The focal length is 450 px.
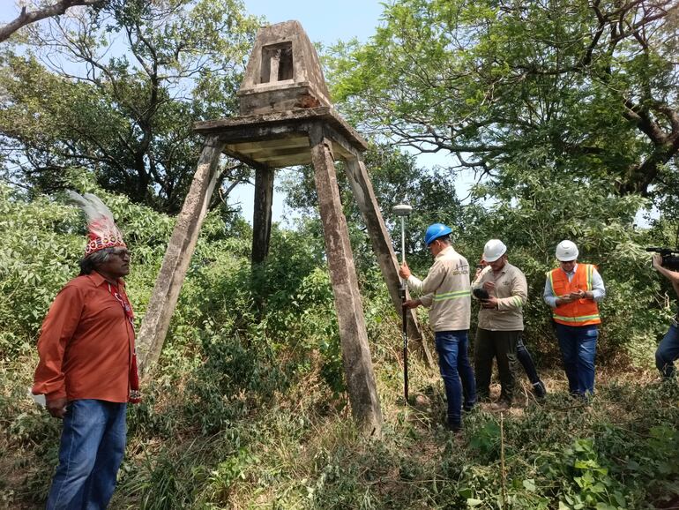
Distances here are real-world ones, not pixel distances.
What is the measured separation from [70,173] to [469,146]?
9124 mm

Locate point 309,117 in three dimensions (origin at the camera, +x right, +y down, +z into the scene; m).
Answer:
(-0.30, -1.33, 4.42)

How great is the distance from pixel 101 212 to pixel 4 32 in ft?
33.9

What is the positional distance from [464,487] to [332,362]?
1.89m

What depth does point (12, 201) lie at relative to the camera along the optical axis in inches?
272

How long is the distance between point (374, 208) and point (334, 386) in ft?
7.04

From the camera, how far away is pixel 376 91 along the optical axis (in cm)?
1174

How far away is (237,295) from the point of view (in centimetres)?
543

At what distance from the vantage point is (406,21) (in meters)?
10.9

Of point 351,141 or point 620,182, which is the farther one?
point 620,182

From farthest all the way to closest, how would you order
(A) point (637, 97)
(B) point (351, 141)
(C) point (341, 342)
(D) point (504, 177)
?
(A) point (637, 97)
(D) point (504, 177)
(B) point (351, 141)
(C) point (341, 342)

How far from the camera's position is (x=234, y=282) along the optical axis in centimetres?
559

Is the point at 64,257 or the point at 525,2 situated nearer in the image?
the point at 64,257

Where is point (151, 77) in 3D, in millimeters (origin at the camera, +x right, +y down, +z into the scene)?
(-5891, -5560, 14219)

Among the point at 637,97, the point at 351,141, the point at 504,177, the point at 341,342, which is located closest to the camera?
the point at 341,342

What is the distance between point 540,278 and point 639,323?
1.24 metres

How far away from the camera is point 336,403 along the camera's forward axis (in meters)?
4.45

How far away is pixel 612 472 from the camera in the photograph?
9.46 feet

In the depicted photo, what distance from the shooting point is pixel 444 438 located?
390 centimetres

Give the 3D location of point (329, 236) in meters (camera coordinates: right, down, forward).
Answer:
(-0.09, -0.18, 4.24)

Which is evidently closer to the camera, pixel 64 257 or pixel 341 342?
pixel 341 342

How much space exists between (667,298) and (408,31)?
8.22 metres

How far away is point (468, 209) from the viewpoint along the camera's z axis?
22.8ft
